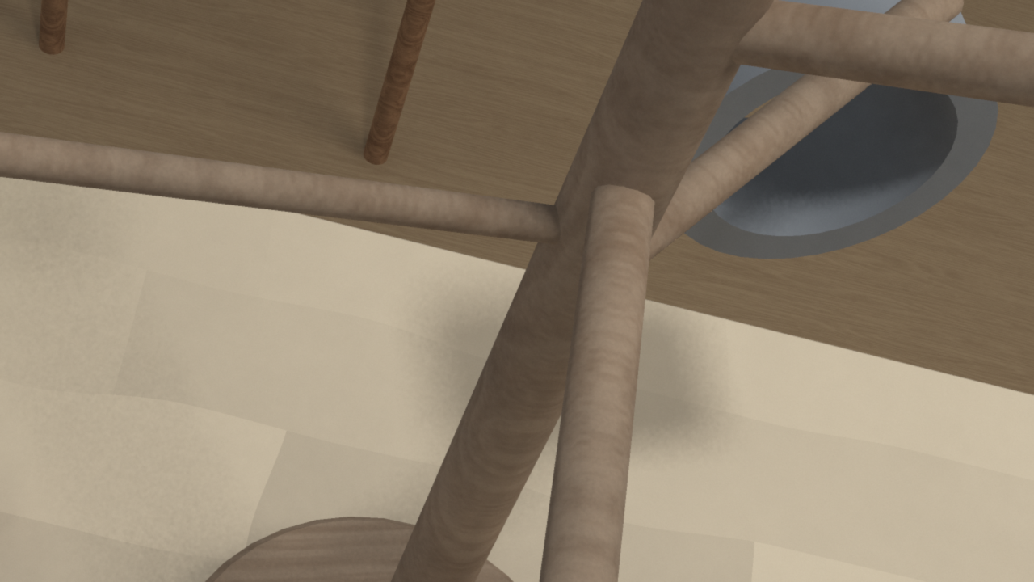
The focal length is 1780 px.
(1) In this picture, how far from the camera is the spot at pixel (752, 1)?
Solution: 0.324 metres
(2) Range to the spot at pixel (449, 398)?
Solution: 0.692 metres
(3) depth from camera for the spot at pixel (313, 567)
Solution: 0.619 metres
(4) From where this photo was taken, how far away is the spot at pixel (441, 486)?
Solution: 0.475 metres
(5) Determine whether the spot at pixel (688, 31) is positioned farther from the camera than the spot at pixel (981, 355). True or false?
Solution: False
